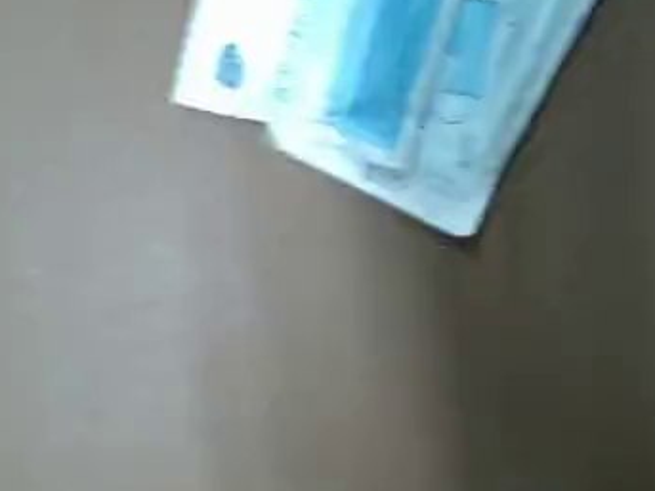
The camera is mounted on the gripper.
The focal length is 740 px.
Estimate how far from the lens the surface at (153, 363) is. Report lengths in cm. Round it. 50 centimeters
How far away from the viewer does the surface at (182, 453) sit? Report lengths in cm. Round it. 52 centimeters
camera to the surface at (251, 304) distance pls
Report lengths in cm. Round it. 50 centimeters
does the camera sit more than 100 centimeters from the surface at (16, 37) no
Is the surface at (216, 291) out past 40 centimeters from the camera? yes
